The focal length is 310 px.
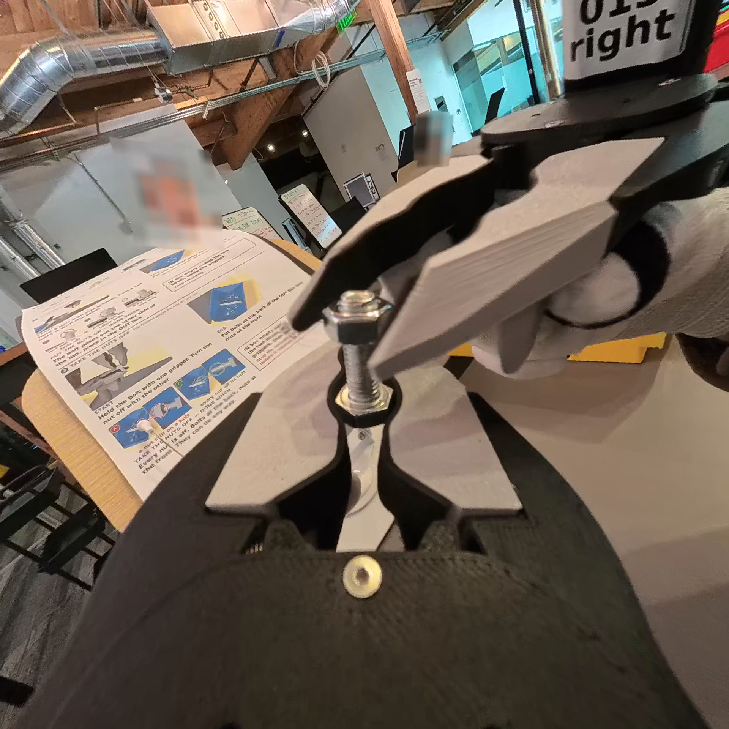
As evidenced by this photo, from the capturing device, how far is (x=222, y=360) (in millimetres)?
326

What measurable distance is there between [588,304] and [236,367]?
308mm

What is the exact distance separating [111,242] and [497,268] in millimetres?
4725

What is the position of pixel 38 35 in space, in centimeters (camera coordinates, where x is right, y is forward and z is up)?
(-281.8, 264.4, 284.4)

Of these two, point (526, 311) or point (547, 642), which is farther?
point (526, 311)

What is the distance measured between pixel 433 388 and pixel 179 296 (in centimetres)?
37.3

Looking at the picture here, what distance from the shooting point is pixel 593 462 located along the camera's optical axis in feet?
0.933

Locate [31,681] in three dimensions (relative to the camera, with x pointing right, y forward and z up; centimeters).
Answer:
(-158.4, 145.4, -150.6)

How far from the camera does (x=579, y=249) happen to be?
0.229 feet

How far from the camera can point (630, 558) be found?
8.66 inches

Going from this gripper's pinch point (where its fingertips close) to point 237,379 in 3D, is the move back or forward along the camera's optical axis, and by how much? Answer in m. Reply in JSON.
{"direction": "forward", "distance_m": 0.173}

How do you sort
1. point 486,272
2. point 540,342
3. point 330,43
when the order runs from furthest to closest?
point 330,43 > point 540,342 > point 486,272

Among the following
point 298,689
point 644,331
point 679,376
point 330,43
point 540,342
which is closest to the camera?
point 298,689

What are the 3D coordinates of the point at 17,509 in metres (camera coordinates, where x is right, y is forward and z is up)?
(-1.530, 1.349, -0.639)

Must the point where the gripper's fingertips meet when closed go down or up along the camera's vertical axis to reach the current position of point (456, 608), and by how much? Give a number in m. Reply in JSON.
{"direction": "down", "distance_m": 0.047}

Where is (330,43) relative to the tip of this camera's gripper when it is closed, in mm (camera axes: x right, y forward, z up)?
(-516, 4446, 4800)

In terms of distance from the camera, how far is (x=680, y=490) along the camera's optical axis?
0.777 feet

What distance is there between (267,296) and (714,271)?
1.203ft

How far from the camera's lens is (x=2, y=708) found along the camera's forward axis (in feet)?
4.629

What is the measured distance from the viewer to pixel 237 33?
2680 millimetres

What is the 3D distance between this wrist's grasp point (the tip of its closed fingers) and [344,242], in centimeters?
5.7

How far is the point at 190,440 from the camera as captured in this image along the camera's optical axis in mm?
278

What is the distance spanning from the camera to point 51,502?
1.432 meters

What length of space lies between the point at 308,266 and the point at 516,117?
1.039ft

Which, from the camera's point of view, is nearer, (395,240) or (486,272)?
(486,272)

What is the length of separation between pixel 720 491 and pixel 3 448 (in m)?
4.789
